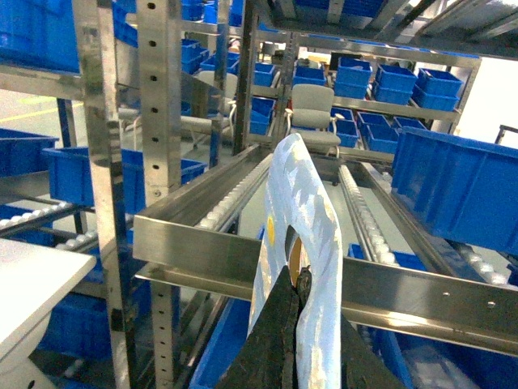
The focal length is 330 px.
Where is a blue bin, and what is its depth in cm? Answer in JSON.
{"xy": [454, 181], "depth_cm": 55.0}
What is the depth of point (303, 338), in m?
0.08
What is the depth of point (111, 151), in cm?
56.2
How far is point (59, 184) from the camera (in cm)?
113.8
